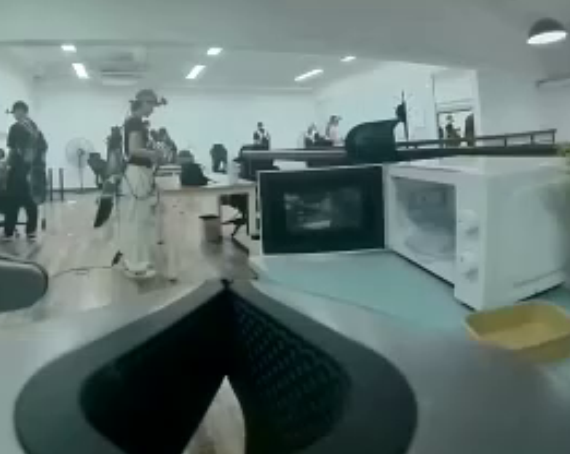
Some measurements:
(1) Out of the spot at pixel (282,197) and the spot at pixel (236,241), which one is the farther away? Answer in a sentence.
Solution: The spot at pixel (236,241) lies farther out.
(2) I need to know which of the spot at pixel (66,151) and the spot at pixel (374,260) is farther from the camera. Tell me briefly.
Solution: the spot at pixel (66,151)
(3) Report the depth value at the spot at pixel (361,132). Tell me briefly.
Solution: 4.7ft.
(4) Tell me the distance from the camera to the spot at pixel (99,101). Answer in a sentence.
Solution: It's roughly 12.0ft from the lens.
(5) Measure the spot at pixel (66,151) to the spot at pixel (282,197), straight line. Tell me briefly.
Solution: Roughly 13.3ft.
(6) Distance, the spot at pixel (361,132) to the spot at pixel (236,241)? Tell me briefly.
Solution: Straight line: 7.5ft.
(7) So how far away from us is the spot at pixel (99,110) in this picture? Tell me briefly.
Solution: Estimated at 12.1ft.
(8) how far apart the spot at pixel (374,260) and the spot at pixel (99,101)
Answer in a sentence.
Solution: It comes to 13.6ft.
